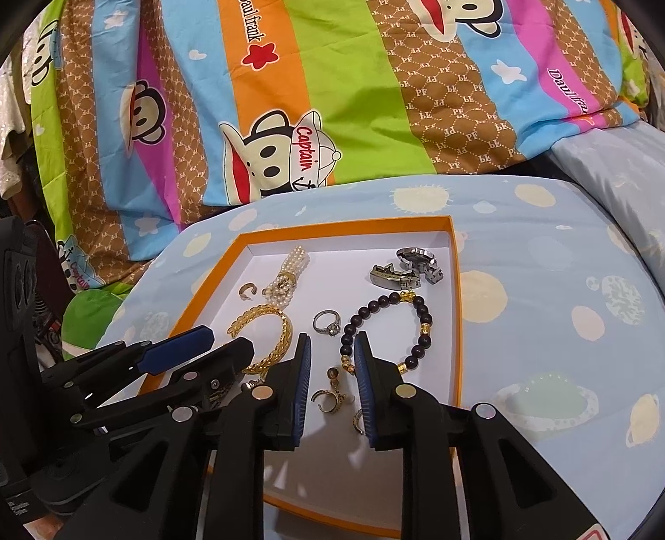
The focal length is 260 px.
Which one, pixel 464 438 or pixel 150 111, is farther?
pixel 150 111

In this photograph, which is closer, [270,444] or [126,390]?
[270,444]

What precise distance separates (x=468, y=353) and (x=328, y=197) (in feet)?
0.835

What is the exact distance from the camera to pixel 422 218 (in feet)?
0.642

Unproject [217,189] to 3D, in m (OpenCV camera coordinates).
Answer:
(-0.218, -0.155, 0.454)

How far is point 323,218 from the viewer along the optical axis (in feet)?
0.968

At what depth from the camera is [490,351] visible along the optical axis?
0.132 m

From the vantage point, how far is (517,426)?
0.094 metres

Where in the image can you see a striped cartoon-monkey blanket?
(329, 98)

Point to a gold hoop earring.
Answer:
[327,401]

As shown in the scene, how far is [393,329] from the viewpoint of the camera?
0.167 metres

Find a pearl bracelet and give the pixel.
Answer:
(286, 276)

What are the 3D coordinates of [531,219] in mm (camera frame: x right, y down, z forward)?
(190, -50, 197)

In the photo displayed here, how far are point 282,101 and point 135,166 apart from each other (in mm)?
386

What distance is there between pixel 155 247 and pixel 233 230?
0.336 metres

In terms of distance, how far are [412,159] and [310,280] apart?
0.849 feet

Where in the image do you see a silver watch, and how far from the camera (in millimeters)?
[411, 264], 188 millimeters

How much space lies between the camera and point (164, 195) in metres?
0.516

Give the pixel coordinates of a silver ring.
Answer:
[327, 323]

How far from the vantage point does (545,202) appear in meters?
0.208

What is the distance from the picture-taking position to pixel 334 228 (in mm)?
228

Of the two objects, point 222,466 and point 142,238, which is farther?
point 142,238

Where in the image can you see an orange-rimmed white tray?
(457, 315)
